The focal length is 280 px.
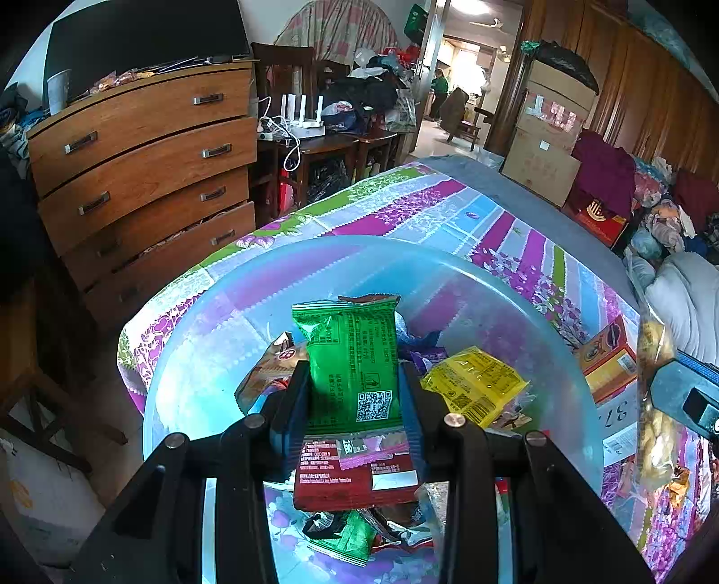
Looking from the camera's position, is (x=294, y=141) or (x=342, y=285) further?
(x=294, y=141)

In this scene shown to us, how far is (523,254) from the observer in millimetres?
592

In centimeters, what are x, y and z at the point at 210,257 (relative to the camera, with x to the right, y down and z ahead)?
(-23.2, -6.6, 38.9)

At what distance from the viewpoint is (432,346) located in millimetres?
314

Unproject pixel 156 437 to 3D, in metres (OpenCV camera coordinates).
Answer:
(-0.113, 0.077, 0.109)

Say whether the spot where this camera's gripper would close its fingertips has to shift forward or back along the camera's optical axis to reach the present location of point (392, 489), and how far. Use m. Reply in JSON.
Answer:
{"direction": "forward", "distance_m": 0.023}

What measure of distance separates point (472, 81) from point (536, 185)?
3.85m

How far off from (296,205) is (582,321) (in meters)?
1.30

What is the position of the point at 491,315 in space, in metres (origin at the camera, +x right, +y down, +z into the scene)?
(0.147, 0.017, 0.279)

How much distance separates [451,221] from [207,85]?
866 millimetres

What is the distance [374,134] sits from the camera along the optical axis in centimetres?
147.5

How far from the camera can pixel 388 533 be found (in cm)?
13.6

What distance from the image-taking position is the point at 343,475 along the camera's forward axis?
0.507 feet

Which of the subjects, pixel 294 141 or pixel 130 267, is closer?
pixel 130 267

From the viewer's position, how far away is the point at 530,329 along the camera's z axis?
9.82 inches

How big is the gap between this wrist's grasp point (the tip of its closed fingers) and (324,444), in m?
0.07

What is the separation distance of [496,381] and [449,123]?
438.5 cm

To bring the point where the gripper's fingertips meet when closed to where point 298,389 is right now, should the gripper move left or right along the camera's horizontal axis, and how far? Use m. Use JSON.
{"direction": "left", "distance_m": 0.021}

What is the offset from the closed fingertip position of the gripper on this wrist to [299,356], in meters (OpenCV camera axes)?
(-0.049, 0.013, 0.095)

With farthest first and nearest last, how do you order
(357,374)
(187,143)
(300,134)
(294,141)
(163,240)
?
(300,134) → (294,141) → (163,240) → (187,143) → (357,374)

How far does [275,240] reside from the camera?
0.44 metres

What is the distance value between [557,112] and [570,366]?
5.569ft

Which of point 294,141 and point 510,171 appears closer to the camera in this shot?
point 294,141

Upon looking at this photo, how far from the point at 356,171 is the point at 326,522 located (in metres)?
1.61

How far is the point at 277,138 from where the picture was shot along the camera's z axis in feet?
3.29

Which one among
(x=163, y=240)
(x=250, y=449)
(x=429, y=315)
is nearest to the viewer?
(x=250, y=449)

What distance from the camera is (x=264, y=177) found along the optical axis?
1208 millimetres
